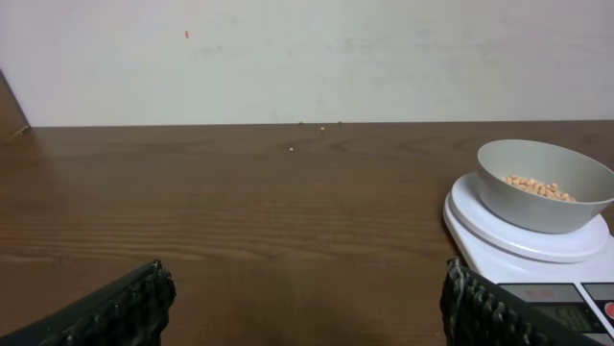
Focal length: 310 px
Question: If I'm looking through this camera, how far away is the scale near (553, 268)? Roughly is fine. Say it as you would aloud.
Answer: twenty-seven centimetres

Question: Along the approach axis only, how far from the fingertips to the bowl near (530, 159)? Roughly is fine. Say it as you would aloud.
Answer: twenty-five centimetres

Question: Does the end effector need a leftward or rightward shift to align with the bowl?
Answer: right

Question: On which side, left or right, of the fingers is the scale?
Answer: right

